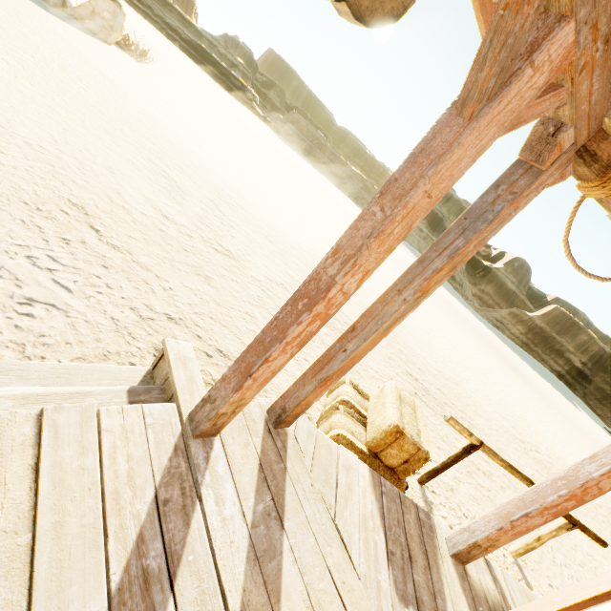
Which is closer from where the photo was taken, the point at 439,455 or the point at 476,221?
the point at 476,221

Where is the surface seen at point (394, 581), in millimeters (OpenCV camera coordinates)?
(633, 1960, 2166)

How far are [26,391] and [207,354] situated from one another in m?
1.65

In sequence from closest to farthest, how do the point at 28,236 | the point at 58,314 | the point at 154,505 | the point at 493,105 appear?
the point at 493,105
the point at 154,505
the point at 58,314
the point at 28,236

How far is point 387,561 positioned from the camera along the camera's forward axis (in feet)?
7.39

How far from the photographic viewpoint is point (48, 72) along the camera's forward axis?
638 centimetres

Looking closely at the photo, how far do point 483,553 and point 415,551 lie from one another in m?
0.69

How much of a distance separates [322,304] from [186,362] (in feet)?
4.65

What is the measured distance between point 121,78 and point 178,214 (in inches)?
355

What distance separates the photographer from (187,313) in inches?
140

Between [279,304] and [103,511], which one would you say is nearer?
[103,511]

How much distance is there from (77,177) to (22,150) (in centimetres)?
58

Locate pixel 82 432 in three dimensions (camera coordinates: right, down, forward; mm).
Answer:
(-1151, 658, 1577)

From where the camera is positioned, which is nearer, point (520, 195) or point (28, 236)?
point (520, 195)

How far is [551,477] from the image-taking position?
2.51m

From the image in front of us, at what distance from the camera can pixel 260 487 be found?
2.02 m

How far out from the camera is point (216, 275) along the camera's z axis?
4676 mm

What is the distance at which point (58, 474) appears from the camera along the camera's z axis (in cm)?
140

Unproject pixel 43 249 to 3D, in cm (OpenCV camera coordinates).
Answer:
(-246, -52, 287)

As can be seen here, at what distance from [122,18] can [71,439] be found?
19.6 meters

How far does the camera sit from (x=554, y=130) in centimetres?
152

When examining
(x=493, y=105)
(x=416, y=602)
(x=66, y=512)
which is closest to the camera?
(x=493, y=105)

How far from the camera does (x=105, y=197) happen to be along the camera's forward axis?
4258mm
